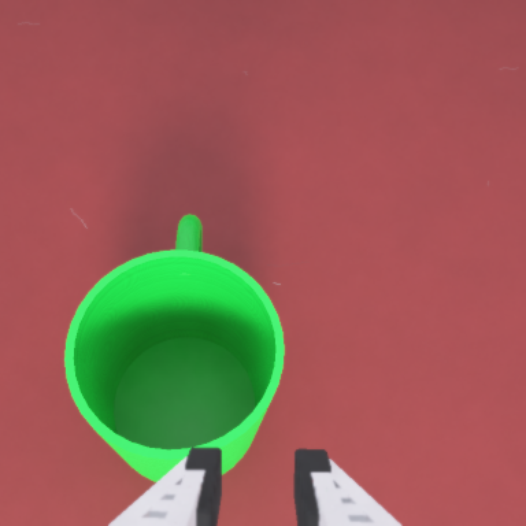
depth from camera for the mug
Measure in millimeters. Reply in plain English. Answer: Measured from the camera, the mug is 284 millimeters away.
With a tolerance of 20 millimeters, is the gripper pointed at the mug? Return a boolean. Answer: False
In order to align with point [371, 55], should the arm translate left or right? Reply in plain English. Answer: Relative to my fingers, point [371, 55] is on my right.
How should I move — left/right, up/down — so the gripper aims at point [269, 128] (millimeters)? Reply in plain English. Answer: The lateral and vertical move bringing the gripper in line with point [269, 128] is 6 millimeters to the right and 122 millimeters up.
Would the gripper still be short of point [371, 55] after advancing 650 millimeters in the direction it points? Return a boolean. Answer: False
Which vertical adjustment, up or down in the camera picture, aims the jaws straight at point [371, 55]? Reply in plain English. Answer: Aiming the end effector at point [371, 55] requires, in the camera image, a move up.
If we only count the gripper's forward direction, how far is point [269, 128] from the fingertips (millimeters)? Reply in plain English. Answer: The axial distance from the jaws to point [269, 128] is 263 millimeters.
